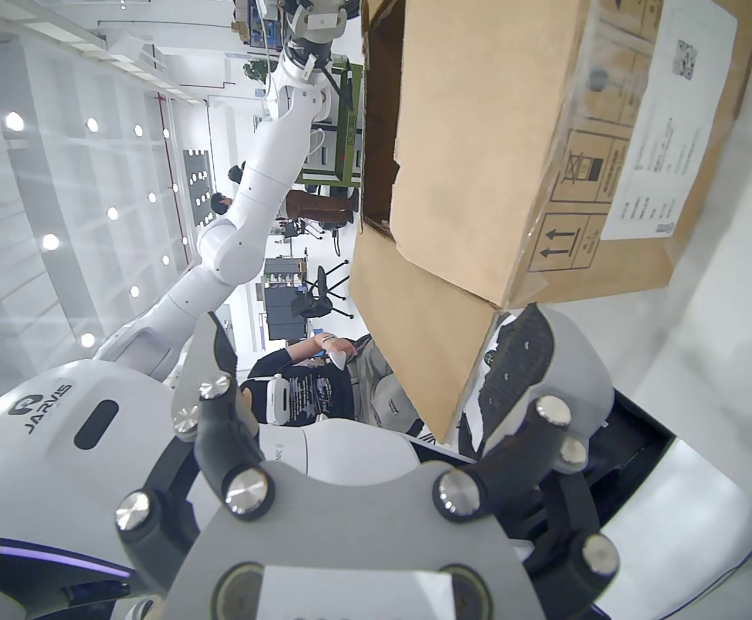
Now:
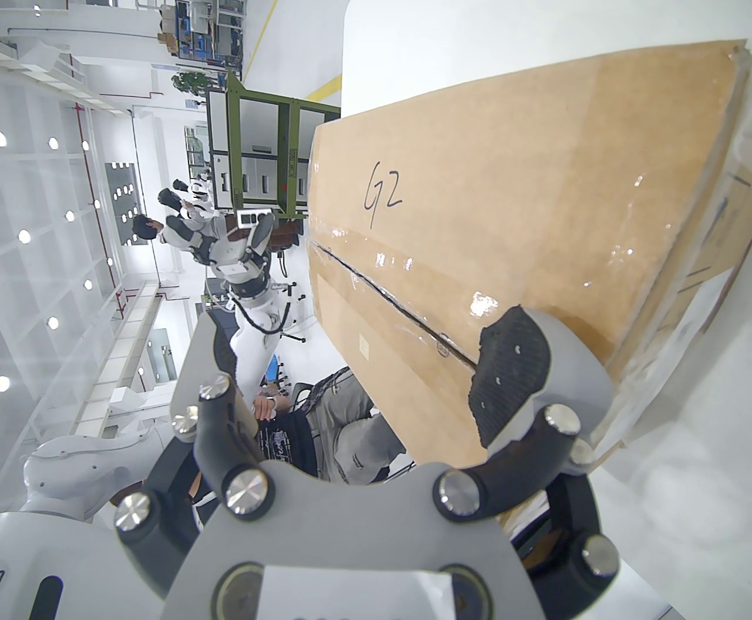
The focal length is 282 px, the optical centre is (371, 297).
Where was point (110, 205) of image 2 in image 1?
[186, 189]
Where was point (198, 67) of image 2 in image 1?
[268, 55]
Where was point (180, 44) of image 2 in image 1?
[251, 32]
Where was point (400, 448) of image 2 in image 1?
hidden
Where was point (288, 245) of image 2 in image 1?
[343, 222]
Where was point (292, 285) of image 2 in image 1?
[344, 263]
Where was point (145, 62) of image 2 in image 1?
[220, 51]
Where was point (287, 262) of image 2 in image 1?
[341, 241]
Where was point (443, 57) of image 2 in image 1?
out of view
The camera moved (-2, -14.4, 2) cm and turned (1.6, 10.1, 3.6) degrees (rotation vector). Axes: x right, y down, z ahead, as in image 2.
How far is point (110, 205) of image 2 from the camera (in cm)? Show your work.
Match in image 1: (186, 189)
Lens distortion: too large to triangulate
Estimated depth ≈ 542.9 cm
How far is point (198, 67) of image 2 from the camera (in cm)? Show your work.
Match in image 1: (268, 55)
Lens distortion: too large to triangulate
Estimated depth ≈ 447.8 cm
